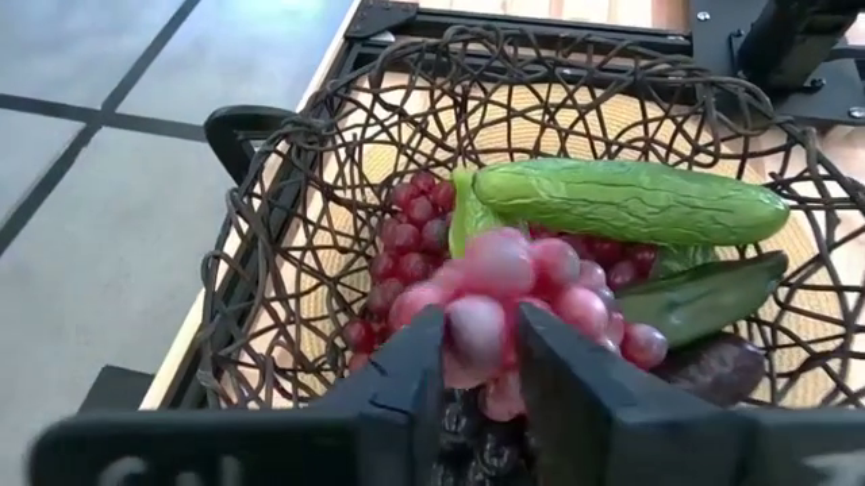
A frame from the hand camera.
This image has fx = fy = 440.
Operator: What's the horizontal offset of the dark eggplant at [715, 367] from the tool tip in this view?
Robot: 12.2 centimeters right
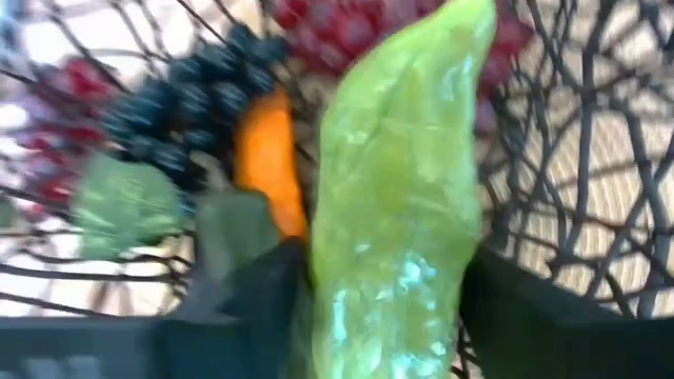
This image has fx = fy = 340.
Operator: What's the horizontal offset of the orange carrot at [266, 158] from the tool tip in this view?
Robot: 4.9 centimeters left
